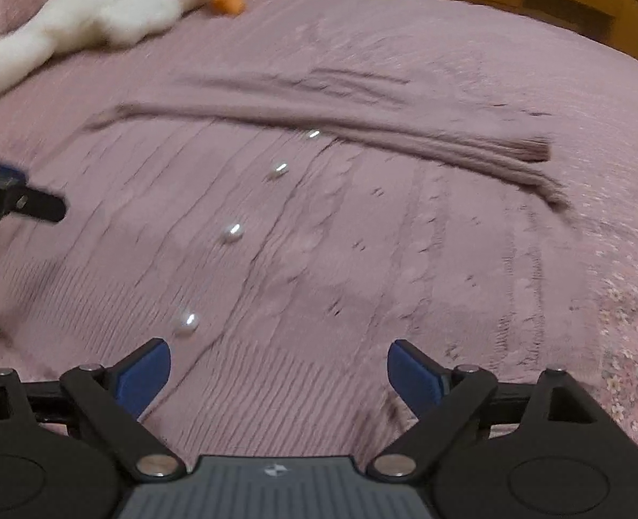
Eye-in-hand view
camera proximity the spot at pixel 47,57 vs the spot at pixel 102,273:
the spot at pixel 102,273
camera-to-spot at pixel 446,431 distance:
0.068 m
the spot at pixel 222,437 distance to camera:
0.146 m
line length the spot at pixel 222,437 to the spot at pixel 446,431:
0.106 m
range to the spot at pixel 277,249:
0.224 m
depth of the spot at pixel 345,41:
0.642 m
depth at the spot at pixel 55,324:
0.180 m
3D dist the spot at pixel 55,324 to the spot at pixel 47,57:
0.690 m
